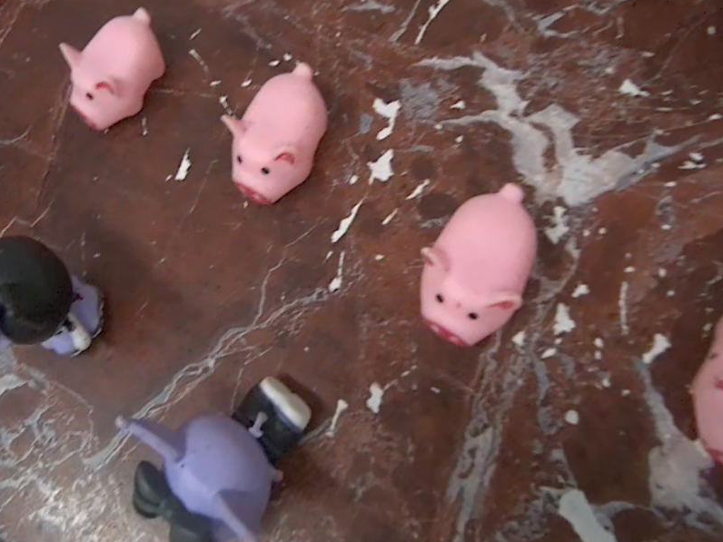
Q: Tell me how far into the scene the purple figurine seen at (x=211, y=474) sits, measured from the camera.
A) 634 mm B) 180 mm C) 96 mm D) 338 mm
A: B
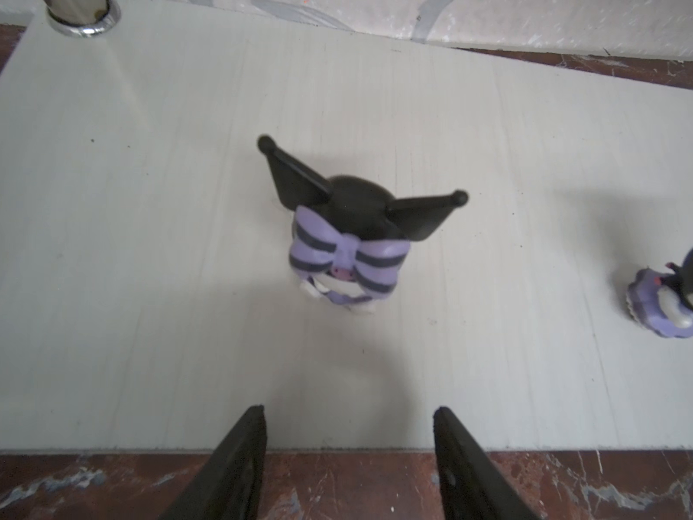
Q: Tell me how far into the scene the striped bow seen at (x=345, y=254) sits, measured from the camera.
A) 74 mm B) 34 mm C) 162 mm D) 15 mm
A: A
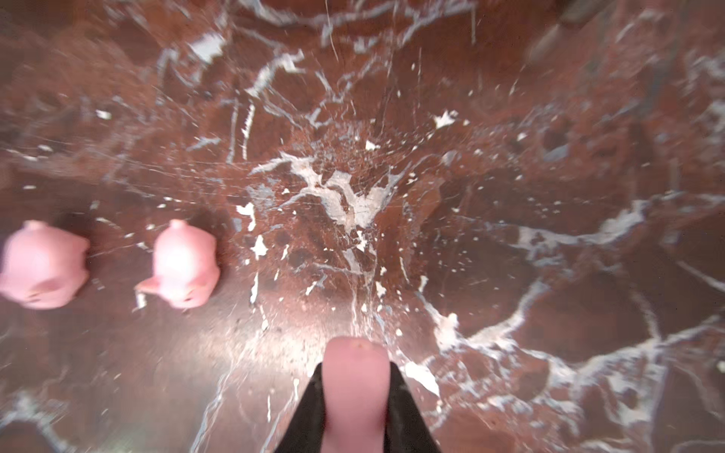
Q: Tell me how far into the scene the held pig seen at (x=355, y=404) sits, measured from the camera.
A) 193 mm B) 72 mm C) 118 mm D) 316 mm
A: B
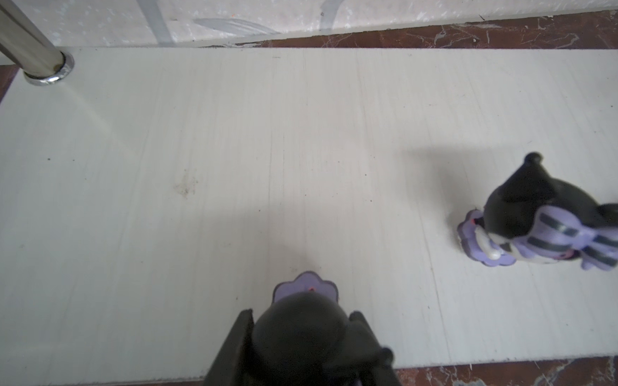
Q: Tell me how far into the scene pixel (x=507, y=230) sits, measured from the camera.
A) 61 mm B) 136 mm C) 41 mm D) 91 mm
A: B
